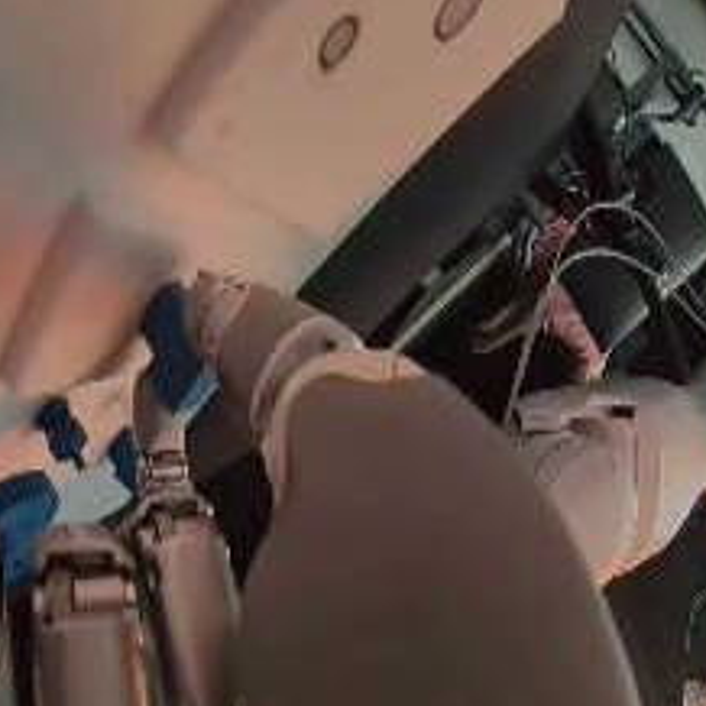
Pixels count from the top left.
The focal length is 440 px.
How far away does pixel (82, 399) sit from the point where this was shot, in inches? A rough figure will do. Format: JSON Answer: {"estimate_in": 5}
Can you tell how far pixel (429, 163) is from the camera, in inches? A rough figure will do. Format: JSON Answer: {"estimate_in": 10}
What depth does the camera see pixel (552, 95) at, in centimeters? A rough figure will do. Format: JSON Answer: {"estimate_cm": 33}
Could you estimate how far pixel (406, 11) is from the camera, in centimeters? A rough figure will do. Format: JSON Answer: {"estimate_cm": 11}
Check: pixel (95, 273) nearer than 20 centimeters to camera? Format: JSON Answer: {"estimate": true}
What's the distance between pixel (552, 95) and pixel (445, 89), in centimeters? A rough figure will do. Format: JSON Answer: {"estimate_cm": 22}
